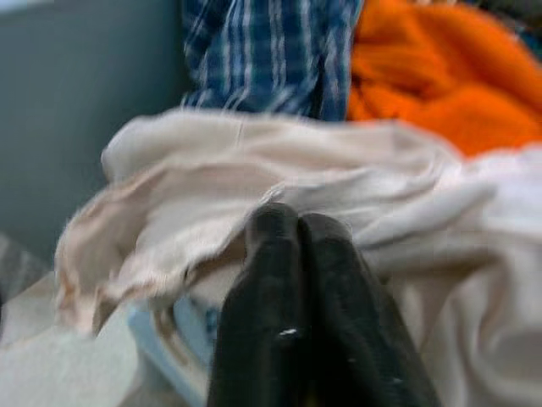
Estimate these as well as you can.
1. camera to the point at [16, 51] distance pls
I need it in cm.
15.5
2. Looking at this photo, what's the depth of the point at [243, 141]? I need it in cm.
13.8
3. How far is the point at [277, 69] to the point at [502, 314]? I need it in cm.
13.0
